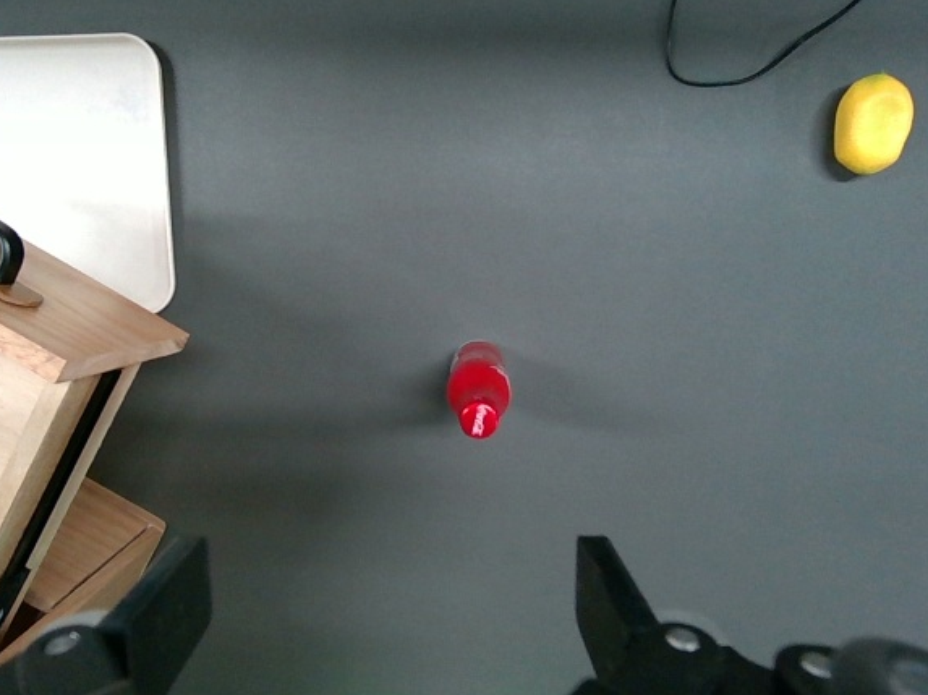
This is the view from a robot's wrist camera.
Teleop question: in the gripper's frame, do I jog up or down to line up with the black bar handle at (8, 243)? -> Move the gripper up.
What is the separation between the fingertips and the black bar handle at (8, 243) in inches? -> Around 13 inches, I'd say.
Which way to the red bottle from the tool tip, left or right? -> That's right.
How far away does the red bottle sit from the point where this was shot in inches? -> Depth: 19 inches.
